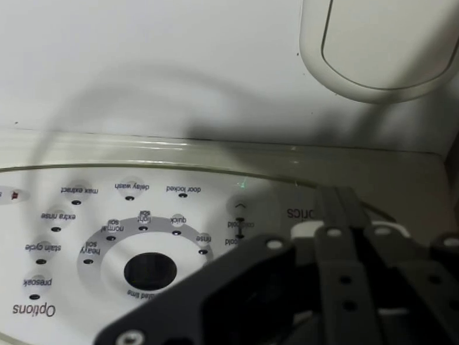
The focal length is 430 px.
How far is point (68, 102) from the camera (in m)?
0.316
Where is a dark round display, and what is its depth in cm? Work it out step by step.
Location: (152, 266)
Endpoints: (124, 271), (176, 271)
Size in the image = 176 - 124 = 52 px
Physical size ≈ 3.5 cm
Distance = focal length * physical size / size in the image = 430 * 3.5 / 52 = 28.9 cm
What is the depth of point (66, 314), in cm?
27.1
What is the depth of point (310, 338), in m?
0.088
